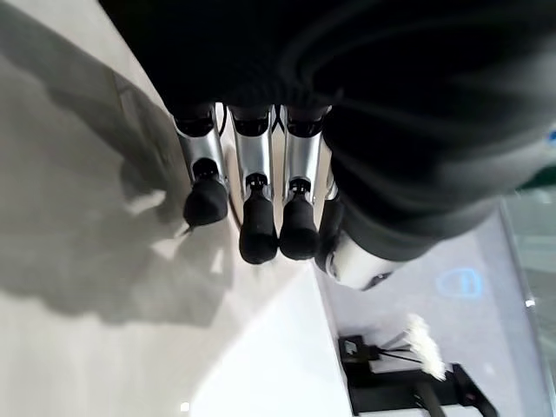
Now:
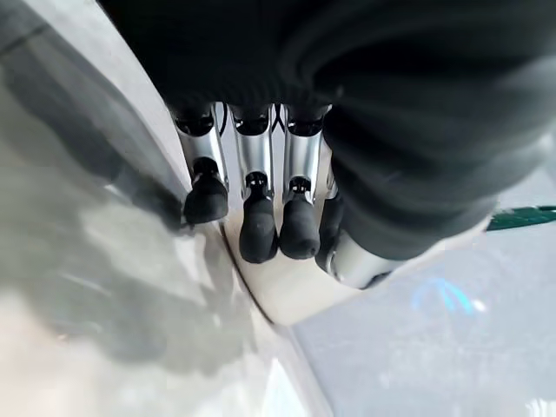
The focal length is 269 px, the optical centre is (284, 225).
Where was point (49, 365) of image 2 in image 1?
on the gripper
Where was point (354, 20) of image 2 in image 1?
on the gripper
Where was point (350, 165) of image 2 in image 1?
on the gripper
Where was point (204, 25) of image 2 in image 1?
on the gripper
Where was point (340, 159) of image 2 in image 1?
on the gripper
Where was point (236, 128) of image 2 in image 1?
on the gripper
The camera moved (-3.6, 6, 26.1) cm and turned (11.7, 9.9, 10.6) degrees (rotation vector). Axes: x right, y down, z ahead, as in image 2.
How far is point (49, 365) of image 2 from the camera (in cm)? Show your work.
Same point in image 1: it moves with the camera, so can't triangulate
Depth by eye ≈ 3.1 cm
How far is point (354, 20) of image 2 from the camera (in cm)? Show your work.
Same point in image 1: it moves with the camera, so can't triangulate
Depth by eye ≈ 3.5 cm
